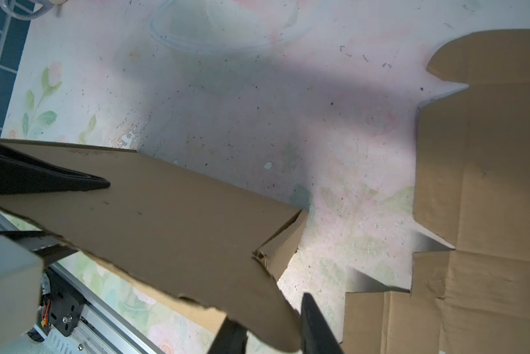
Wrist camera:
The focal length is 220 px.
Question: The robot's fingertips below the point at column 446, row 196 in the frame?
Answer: Yes.

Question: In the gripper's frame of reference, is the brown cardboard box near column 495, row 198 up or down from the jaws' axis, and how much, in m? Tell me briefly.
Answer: Move the gripper 0.026 m down.

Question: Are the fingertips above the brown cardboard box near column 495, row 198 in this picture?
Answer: No.

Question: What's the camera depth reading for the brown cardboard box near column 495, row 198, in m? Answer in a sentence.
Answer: The distance from the camera to the brown cardboard box near column 495, row 198 comes out to 0.219 m.

